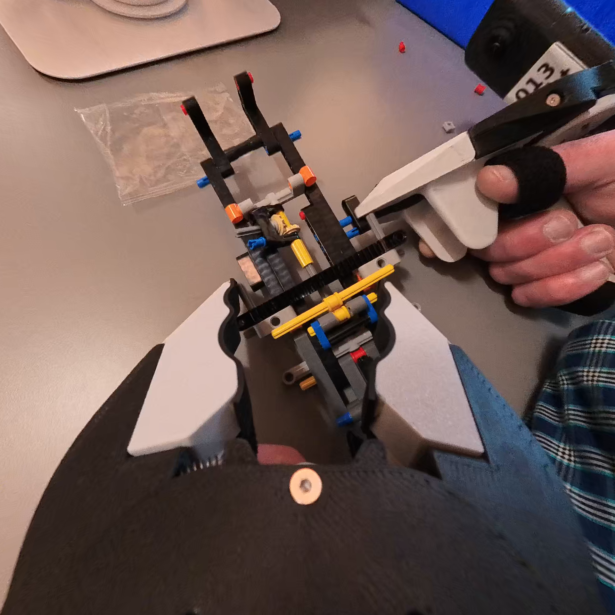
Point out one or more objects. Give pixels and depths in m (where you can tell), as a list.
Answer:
- grey table (66,299): 0.147 m
- clear plastic bag (156,146)
- blue bin (449,16): 0.292 m
- lego model (282,239): 0.141 m

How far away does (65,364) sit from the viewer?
0.447 ft

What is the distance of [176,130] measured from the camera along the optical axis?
19.8 centimetres

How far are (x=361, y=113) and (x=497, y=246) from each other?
0.18m

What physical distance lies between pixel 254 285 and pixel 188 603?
116 mm

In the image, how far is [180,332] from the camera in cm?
9.4

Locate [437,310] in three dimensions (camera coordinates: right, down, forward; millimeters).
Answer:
(92, 2, 183)

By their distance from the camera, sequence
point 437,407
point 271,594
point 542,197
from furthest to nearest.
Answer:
point 542,197 > point 437,407 > point 271,594

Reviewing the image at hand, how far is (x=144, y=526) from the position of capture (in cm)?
4.4

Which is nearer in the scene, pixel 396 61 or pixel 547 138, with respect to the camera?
pixel 547 138

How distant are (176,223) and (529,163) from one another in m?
0.20

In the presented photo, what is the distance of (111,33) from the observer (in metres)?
0.22

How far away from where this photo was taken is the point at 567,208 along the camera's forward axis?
150 mm

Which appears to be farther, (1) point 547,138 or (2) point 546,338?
(2) point 546,338

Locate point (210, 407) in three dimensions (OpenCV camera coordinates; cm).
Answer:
(-2.6, 2.6, 6.8)

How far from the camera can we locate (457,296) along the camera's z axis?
190 millimetres

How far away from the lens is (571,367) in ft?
0.48

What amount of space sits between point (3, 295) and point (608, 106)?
33.4cm
